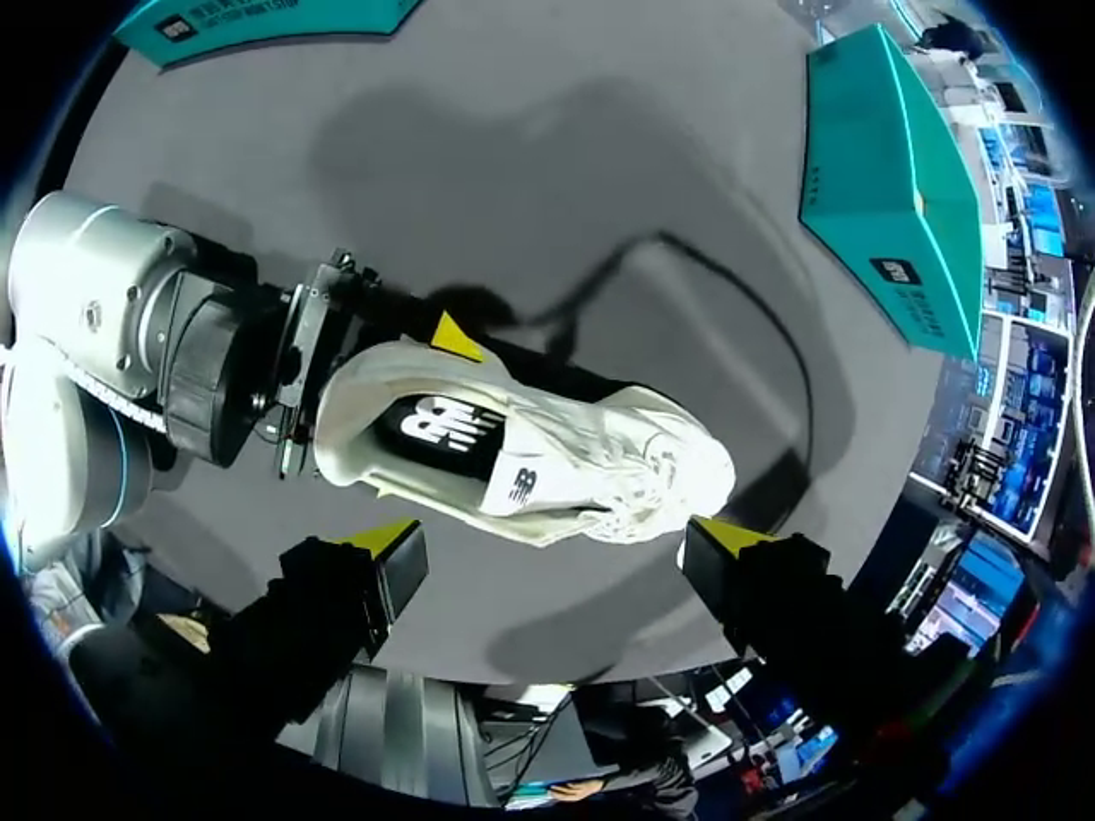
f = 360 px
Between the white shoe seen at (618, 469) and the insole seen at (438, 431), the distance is 11 centimeters.
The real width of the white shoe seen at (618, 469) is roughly 8 centimeters.
